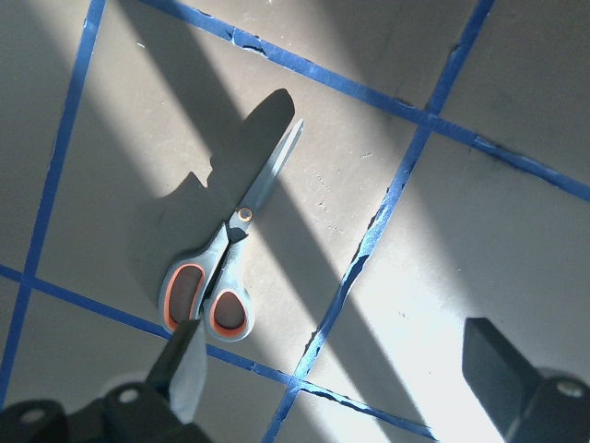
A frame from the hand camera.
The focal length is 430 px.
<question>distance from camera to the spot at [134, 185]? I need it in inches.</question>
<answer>12.7 in</answer>
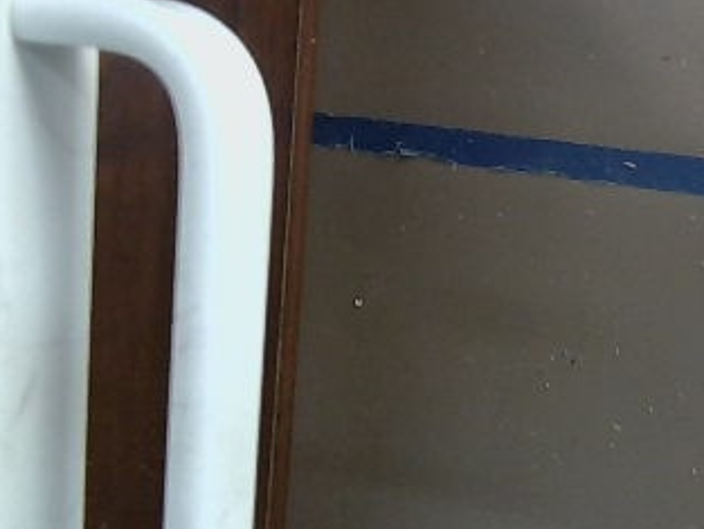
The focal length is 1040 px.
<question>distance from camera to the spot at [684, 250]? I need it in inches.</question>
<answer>10.5 in</answer>
